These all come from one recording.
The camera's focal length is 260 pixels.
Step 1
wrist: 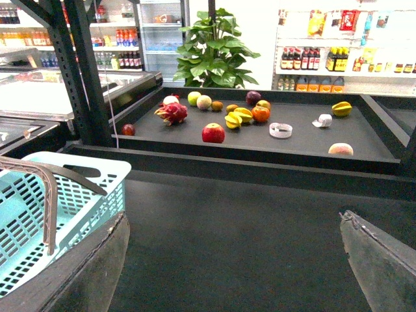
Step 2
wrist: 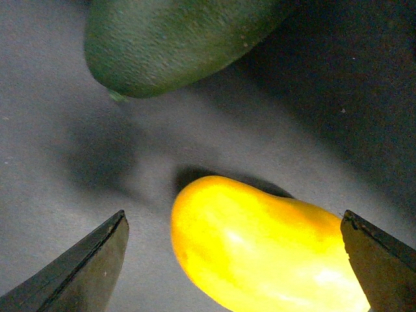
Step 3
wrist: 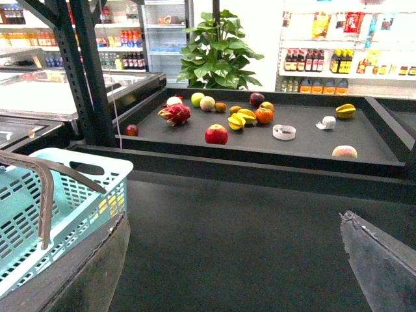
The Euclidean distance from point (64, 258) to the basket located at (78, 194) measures 630 millimeters.
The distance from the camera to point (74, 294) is 66 millimeters.
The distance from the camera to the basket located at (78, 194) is 632 millimeters.
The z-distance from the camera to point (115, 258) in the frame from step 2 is 88 millimeters.
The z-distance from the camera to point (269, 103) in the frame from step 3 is 1300 millimeters.
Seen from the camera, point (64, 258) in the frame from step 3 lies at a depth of 70 millimeters.
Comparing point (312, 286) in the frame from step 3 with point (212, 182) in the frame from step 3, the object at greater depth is point (212, 182) in the frame from step 3.
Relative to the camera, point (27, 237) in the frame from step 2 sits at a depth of 127 millimeters.
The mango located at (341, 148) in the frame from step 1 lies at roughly 876 millimeters from the camera.
